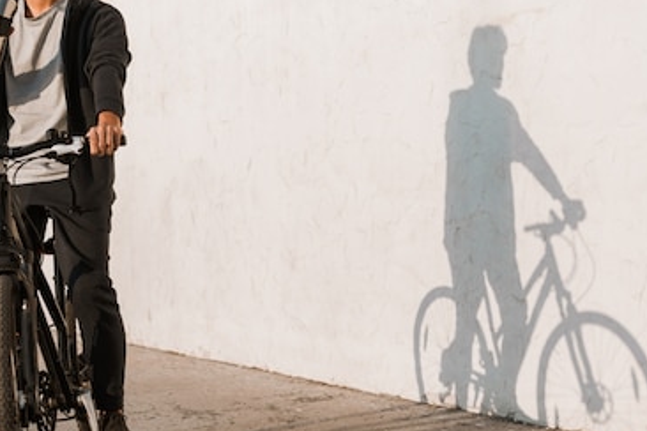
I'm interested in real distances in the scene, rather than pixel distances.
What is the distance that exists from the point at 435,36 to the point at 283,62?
1367 millimetres

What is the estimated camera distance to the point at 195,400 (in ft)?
18.0

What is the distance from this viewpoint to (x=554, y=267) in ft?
15.0

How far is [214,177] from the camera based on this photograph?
7022 mm

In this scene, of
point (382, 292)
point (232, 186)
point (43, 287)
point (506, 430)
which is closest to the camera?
point (43, 287)

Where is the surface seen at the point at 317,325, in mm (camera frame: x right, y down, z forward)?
(-35, 623, 6018)

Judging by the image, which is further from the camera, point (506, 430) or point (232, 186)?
point (232, 186)

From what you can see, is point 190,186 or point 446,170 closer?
point 446,170

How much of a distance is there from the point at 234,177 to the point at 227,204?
0.19 meters

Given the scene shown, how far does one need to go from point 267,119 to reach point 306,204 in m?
0.67

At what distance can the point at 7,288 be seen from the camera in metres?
3.07

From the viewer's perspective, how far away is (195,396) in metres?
5.60

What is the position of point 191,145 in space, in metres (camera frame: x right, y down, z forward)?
(-0.89, -0.47, 7.27)

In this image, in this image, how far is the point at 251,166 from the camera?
6.63 m

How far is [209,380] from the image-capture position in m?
6.14

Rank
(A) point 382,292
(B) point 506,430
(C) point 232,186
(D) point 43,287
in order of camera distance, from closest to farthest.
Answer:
1. (D) point 43,287
2. (B) point 506,430
3. (A) point 382,292
4. (C) point 232,186

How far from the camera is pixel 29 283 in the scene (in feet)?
10.5

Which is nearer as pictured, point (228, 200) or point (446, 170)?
point (446, 170)

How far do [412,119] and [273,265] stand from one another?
1.53 meters

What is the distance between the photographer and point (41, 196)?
147 inches

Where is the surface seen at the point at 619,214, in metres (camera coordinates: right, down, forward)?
(1.19, 0.00, 4.30)

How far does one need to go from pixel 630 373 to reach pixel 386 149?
1817mm

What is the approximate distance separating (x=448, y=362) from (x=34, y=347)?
2.44m
